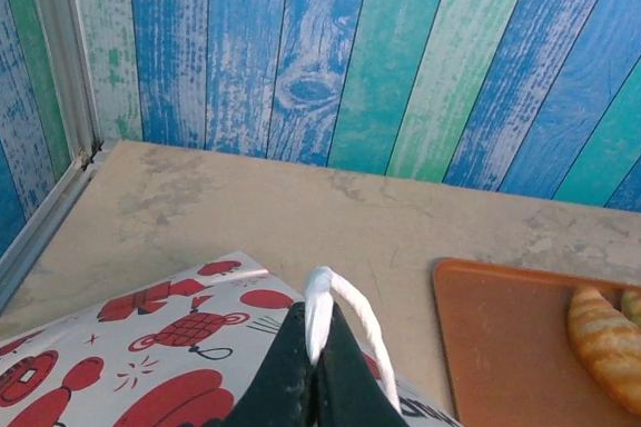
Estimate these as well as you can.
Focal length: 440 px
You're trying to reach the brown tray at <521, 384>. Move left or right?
right
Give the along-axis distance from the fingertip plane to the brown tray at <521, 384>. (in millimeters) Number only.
218
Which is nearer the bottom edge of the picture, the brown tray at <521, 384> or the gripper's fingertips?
the brown tray at <521, 384>
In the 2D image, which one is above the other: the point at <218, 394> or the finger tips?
the finger tips
